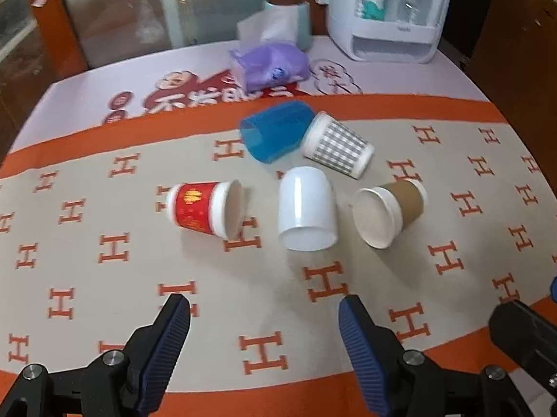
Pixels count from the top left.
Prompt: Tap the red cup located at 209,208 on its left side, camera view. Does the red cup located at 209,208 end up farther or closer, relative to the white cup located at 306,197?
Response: Closer

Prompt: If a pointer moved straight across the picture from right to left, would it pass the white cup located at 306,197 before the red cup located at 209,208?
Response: Yes

